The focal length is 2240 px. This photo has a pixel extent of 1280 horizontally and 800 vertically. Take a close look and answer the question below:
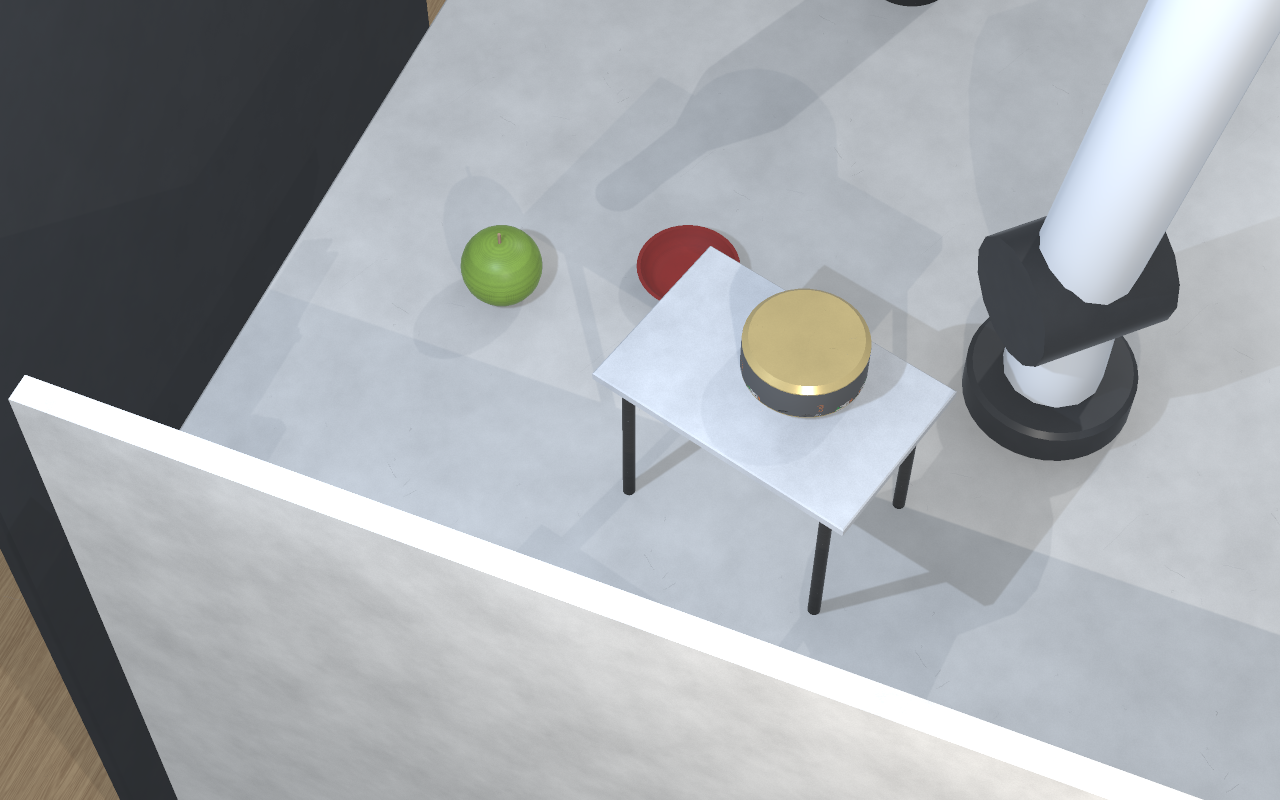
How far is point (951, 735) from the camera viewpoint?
1.274m

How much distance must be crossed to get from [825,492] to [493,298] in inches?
13.88

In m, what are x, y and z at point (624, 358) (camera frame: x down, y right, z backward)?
(-0.028, -0.010, -1.495)

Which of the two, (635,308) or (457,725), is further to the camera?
(635,308)

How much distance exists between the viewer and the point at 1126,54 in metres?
1.302

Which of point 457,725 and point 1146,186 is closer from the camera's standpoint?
point 1146,186

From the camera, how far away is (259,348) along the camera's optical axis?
1679mm

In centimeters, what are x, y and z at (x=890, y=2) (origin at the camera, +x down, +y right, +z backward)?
(-33.2, 20.9, -187.4)

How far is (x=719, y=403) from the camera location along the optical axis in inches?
58.09

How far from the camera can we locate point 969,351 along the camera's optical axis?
5.378 ft

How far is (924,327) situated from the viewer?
5.547 ft

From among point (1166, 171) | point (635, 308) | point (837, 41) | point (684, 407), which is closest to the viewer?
point (1166, 171)

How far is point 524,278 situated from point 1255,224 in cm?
57.2

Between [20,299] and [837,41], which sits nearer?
[20,299]

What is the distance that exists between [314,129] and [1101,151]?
3.289 feet

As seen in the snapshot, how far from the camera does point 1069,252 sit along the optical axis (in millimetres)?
1456

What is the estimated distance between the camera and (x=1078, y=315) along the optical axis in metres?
1.495

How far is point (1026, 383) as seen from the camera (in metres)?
1.601

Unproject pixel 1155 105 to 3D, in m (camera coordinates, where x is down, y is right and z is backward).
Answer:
(-0.169, 0.296, -1.285)

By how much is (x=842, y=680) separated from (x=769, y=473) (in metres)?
0.193

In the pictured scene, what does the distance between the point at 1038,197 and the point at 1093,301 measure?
0.282 m

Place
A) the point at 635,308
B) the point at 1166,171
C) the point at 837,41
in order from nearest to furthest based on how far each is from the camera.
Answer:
1. the point at 1166,171
2. the point at 635,308
3. the point at 837,41

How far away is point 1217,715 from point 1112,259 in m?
0.324
